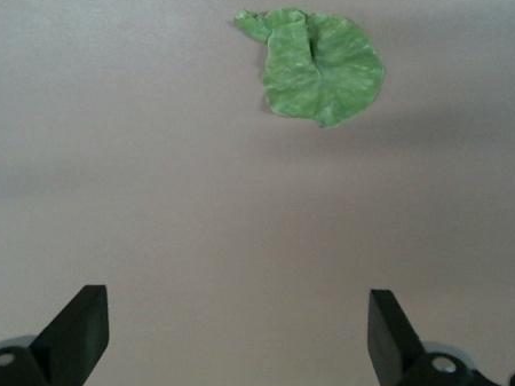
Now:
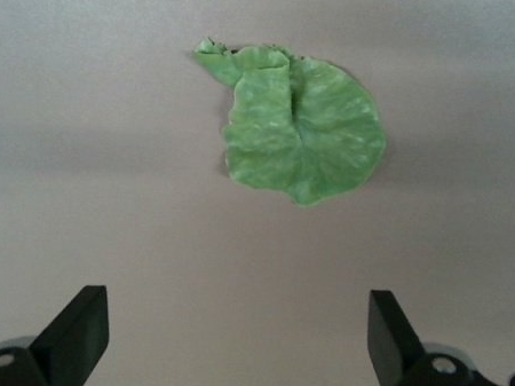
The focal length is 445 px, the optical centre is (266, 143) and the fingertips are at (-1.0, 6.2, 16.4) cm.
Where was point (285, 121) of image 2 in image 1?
[307, 61]
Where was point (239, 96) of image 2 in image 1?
[271, 48]
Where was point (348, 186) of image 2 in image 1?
[360, 106]
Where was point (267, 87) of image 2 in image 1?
[291, 38]
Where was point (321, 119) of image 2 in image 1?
[333, 57]
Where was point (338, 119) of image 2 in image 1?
[346, 56]
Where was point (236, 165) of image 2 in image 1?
[275, 100]
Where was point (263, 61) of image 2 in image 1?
[286, 18]
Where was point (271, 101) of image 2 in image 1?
[296, 47]
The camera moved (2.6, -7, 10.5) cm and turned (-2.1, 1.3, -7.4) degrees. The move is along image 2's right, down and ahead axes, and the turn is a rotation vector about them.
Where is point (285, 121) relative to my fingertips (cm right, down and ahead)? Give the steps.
Match in image 1: (307, 61)
Lens distortion: small
With the camera's turn undone = (307, 61) rotated by (2.1, -1.3, 7.4) degrees = (308, 50)
Disparity in y = 50 - 121 = -71 px
Pixels from centre = 50 - 143 = -93 px
Depth = (focal length * move down - pixels from centre * move ahead) / disparity = (445 * (-7) - (-93) * 10.5) / (-71) = (-3115 - (-976.5)) / (-71) = -2138.5 / (-71) = 30.1 cm
Right of the camera = (x - centre x) * depth / focal length = (285 - 266) * 30.1 / 445 = 1.3 cm
Down from the camera = (y - centre y) * depth / focal length = (121 - 143) * 30.1 / 445 = -1.5 cm
From the fingertips = (right, down, depth) - fingertips = (1.3, -1.5, 30.1) - (-1.0, 6.2, 16.4) = (2.3, -7.7, 13.7) cm
Would the fingertips close on that exact spot? no
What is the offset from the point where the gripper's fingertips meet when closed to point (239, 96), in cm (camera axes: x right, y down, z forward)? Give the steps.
Match in image 1: (271, 48)
Lens distortion: small
With the camera's turn undone = (271, 48) rotated by (2.1, -1.3, 7.4) degrees = (274, 32)
Disparity in y = 32 - 96 = -64 px
Pixels from centre = 32 - 143 = -111 px
Depth = (focal length * move down - pixels from centre * move ahead) / disparity = (445 * (-7) - (-111) * 10.5) / (-64) = (-3115 - (-1165.5)) / (-64) = -1949.5 / (-64) = 30.5 cm
Right of the camera = (x - centre x) * depth / focal length = (239 - 266) * 30.5 / 445 = -1.9 cm
Down from the camera = (y - centre y) * depth / focal length = (96 - 143) * 30.5 / 445 = -3.2 cm
From the fingertips = (right, down, depth) - fingertips = (-1.9, -3.2, 30.5) - (-1.0, 6.2, 16.4) = (-0.9, -9.4, 14.1) cm
Would the fingertips close on that exact spot? no
